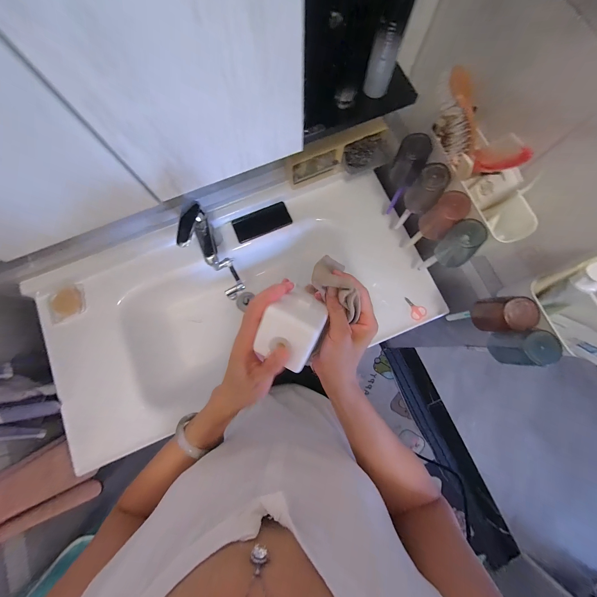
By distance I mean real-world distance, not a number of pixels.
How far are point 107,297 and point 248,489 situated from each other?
673mm

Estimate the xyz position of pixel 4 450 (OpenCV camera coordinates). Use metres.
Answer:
(-0.623, 0.321, 0.533)

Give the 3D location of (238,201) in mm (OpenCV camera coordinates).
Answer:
(-161, -261, 680)

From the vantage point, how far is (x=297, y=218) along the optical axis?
2.450 feet

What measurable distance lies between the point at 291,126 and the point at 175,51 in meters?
0.17

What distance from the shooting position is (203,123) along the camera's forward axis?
1.036ft

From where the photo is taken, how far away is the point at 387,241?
719mm

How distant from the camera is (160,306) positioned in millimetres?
741

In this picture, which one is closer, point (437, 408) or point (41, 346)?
point (41, 346)

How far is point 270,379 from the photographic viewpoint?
0.29m

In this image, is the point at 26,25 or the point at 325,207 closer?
the point at 26,25

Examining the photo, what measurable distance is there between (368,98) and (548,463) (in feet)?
6.13

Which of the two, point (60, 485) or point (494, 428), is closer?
point (60, 485)

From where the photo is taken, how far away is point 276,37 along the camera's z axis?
0.843ft

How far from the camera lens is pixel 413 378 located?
4.443 ft

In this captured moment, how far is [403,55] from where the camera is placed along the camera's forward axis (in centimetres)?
52.7

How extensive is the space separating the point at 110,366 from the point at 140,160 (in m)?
0.60

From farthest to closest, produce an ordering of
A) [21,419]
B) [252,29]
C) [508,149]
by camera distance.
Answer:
1. [21,419]
2. [508,149]
3. [252,29]

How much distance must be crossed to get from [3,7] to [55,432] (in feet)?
2.56

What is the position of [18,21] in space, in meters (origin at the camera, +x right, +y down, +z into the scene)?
(-0.201, -0.199, 0.181)

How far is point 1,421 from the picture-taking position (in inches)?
20.96

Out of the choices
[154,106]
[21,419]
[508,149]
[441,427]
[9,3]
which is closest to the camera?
[9,3]

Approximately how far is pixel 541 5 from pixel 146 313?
0.95 m
